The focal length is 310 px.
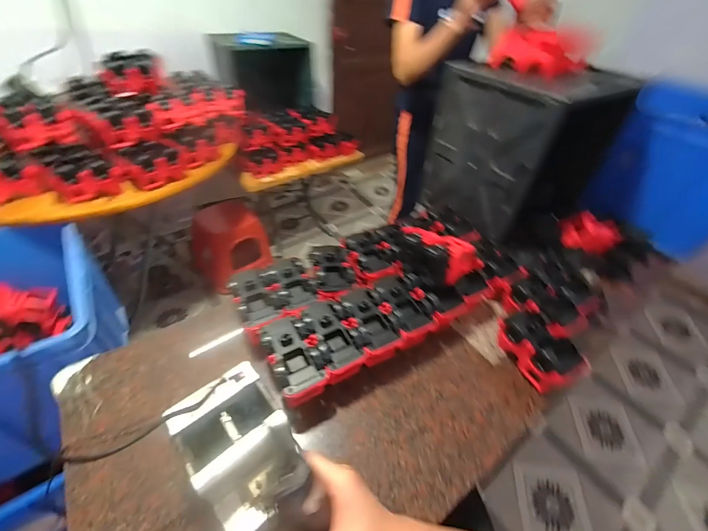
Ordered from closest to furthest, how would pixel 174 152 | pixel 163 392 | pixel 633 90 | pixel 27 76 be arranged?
pixel 163 392 → pixel 633 90 → pixel 174 152 → pixel 27 76

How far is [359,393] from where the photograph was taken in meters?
0.592

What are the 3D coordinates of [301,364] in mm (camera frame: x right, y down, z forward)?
(-93, 176, 547)

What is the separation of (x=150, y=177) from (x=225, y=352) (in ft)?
1.988

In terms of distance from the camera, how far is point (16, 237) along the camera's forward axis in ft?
2.942

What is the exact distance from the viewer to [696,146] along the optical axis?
80.2cm

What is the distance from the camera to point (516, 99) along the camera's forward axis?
739 mm

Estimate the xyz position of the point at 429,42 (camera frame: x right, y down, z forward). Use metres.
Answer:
(0.227, -0.671, 0.925)

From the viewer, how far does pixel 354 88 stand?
247.8cm

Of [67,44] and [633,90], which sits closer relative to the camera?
[633,90]

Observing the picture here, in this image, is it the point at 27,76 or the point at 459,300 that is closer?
the point at 459,300

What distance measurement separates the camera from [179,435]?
1.297ft

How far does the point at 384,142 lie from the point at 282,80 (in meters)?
1.193

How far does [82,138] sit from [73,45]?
0.638 m

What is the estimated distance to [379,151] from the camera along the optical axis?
2.641 meters

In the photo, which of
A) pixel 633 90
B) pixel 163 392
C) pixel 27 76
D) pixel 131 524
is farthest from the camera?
pixel 27 76

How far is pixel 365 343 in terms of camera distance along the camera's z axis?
1.866ft

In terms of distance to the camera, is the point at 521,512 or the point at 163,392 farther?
the point at 521,512

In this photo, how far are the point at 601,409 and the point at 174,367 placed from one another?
62.52 inches

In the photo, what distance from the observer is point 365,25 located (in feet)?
6.990

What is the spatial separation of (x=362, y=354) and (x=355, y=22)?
246.3 centimetres

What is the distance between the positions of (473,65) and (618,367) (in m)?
1.455

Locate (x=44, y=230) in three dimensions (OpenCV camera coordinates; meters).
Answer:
(-0.935, -0.105, 0.930)
